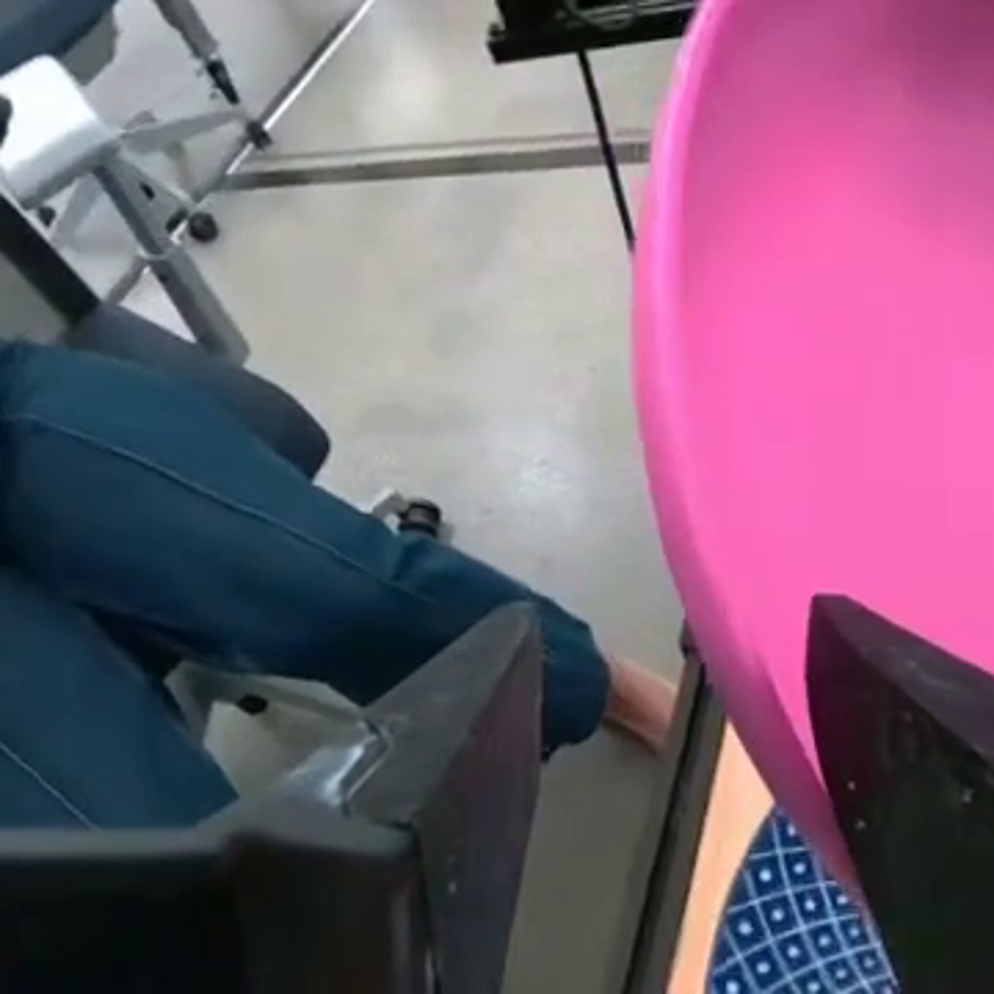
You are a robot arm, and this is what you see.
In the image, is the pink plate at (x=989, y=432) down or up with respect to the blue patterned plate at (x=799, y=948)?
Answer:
up
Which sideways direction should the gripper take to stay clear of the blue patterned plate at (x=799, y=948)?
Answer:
left
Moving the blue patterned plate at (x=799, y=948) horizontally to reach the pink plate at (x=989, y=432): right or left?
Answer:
right
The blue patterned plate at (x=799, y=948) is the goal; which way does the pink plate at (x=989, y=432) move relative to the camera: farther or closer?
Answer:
farther
